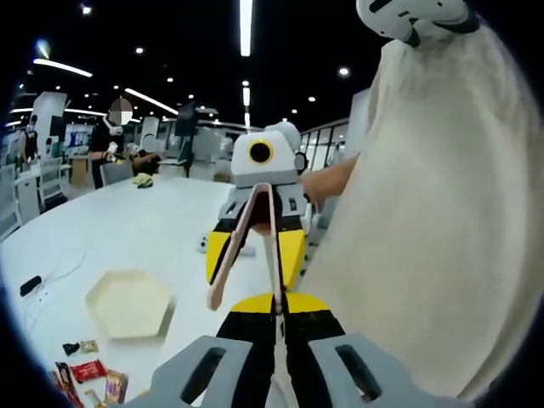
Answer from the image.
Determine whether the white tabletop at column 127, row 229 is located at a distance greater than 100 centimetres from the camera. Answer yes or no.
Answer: no
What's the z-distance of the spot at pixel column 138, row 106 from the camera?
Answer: 374.5 centimetres
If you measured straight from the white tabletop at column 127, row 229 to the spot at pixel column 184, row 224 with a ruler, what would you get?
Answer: 25.2 centimetres
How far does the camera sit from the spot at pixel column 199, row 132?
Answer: 497.9 centimetres
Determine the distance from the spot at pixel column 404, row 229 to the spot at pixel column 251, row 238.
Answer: 62.4 centimetres
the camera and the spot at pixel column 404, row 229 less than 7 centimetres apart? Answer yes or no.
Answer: no
